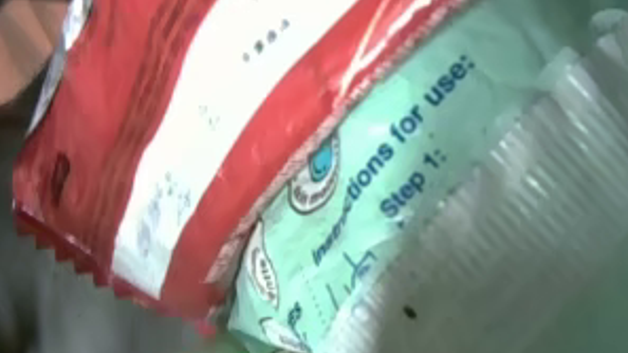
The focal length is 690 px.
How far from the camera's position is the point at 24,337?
157 mm

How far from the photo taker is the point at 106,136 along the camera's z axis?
4.63 inches

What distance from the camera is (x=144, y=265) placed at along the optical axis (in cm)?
11.7

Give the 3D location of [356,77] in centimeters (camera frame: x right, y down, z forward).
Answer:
(0.6, -1.2, 8.6)

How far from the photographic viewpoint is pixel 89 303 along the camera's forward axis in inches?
5.98

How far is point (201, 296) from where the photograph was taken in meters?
0.111

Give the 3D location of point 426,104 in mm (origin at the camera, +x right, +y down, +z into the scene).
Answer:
(13, -9, 81)

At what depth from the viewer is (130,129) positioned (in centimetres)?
11.4

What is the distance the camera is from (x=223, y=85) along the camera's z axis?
100 mm

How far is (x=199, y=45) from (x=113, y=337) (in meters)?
0.075

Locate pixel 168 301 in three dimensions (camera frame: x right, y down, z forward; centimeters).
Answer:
(-2.2, 2.0, 11.6)

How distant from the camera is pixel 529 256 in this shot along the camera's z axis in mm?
72

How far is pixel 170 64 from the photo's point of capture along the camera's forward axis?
4.16 inches

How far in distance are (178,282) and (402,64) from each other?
0.171ft

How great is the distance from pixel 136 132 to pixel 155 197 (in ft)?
0.034
